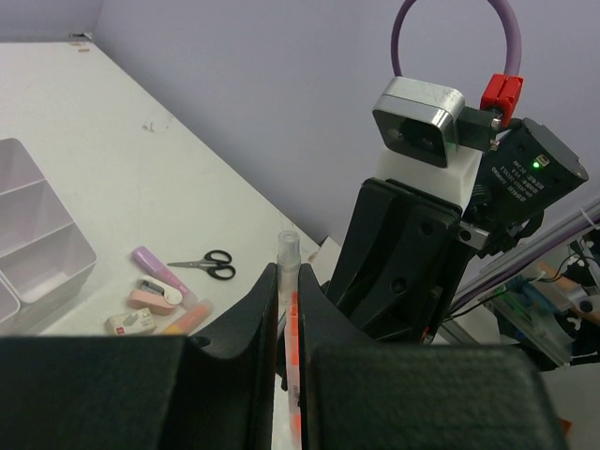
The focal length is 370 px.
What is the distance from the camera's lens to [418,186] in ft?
0.704

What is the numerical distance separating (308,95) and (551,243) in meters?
0.546

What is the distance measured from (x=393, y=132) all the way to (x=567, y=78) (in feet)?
1.863

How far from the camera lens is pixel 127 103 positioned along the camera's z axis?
749mm

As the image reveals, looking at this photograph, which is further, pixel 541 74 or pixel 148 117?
pixel 148 117

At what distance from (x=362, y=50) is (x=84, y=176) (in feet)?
1.733

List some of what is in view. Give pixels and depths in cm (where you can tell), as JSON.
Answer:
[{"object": "pen", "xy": [293, 328]}, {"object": "stapler", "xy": [156, 296], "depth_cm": 49.4}, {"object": "orange marker", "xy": [188, 320], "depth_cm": 51.2}, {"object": "pink marker", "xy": [150, 260], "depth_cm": 53.4}]

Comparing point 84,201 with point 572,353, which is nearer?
point 84,201

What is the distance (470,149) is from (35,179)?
0.443 meters

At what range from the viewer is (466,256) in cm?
21.0

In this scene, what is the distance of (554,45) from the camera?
1.876ft

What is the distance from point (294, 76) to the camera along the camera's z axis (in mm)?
737

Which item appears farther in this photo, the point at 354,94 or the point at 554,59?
the point at 354,94

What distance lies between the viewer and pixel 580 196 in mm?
644

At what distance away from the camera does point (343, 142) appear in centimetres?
76.2

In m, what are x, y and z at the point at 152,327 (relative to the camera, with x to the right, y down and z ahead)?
(-0.199, 0.130, 0.473)

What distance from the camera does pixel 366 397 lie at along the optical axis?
3.4 cm

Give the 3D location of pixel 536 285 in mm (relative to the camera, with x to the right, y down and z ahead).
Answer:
(493, 123, 773)
